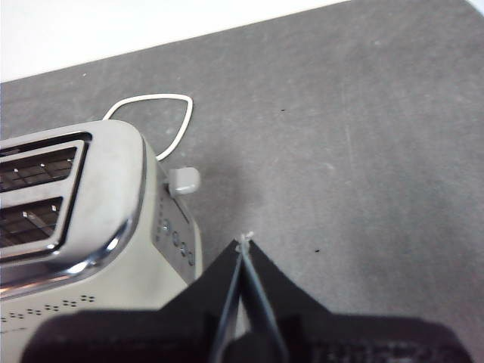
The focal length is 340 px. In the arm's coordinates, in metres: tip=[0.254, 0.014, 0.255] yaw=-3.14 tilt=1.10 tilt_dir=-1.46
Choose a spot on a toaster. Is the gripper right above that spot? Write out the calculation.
Toaster: pixel (101, 234)
Spot straight below the gripper: below the image
Error right in the image: about -0.113 m
Error up in the image: about 0.055 m
Image right, in the arm's axes = (cos(yaw), sin(yaw)) = (cos(-3.14), sin(-3.14)) = (-1.000, -0.002)
Image up, in the arm's axes = (-sin(yaw), cos(yaw)) = (0.002, -1.000)
Move = error right * image right + error up * image up = -0.113 * (-1.000, -0.002) + 0.055 * (0.002, -1.000) = (0.113, -0.055) m
New position = tip + move = (0.254, 0.014) + (0.113, -0.055) = (0.367, -0.041) m
Length of the move = sqrt(0.113^2 + (-0.055)^2) = 0.126 m
Lined up (within 0.02 m)? 0.126 >= 0.02, so no
